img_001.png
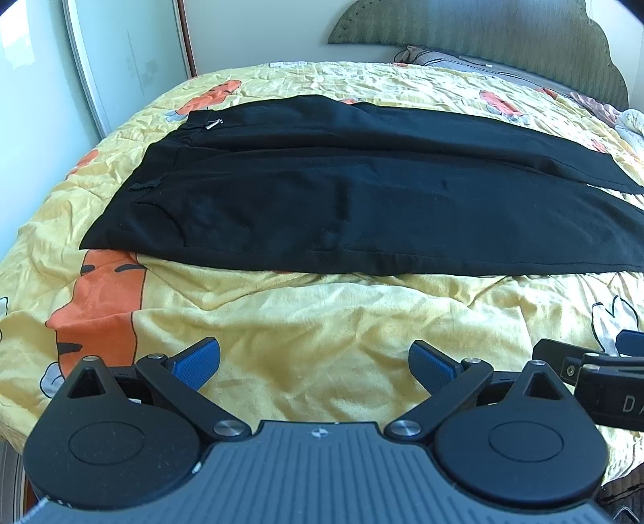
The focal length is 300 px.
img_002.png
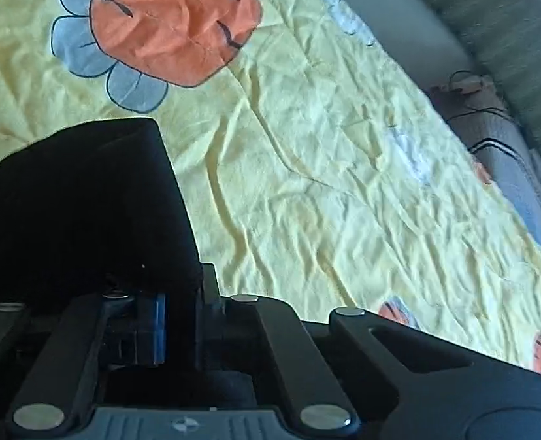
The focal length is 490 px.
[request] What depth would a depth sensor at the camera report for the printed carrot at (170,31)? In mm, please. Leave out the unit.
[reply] 294
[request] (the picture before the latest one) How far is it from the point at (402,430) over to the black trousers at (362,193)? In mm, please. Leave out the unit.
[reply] 209
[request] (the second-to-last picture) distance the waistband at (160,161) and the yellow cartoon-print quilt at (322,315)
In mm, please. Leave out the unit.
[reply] 266
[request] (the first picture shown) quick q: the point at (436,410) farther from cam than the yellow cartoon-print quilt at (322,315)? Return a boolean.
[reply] False
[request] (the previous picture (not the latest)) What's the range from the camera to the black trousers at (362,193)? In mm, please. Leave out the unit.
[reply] 242
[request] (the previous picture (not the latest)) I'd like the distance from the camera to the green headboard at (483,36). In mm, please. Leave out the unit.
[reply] 979
